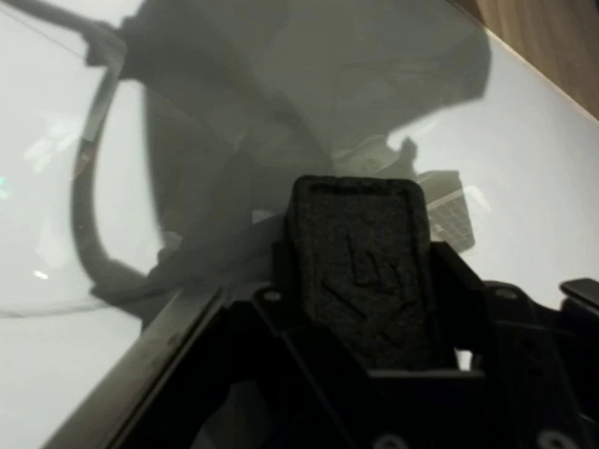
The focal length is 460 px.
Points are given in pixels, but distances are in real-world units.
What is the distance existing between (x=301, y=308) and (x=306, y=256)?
0.126 feet

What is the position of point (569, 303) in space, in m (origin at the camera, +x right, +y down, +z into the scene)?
(0.071, 0.021, 0.123)

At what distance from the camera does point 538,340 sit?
10.1 cm

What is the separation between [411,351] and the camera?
13.9 cm

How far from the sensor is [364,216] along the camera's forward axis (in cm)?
16.7

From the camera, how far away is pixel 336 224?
0.163m

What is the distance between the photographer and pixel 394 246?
161 mm

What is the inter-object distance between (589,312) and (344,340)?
6.4cm

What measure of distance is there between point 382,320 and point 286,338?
0.054 meters

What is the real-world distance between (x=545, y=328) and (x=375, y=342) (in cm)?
4.8

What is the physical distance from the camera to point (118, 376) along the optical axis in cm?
8.9

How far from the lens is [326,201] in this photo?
169 millimetres

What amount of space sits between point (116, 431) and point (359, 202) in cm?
11.6

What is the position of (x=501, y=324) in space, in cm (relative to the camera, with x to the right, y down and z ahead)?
(4.6, 2.3, 10.7)

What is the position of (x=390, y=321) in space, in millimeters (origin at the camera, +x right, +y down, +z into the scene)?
(28, 30, 143)

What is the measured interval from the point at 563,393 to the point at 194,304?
8.0 cm

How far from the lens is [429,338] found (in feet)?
0.465

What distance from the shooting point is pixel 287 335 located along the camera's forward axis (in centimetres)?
9.9
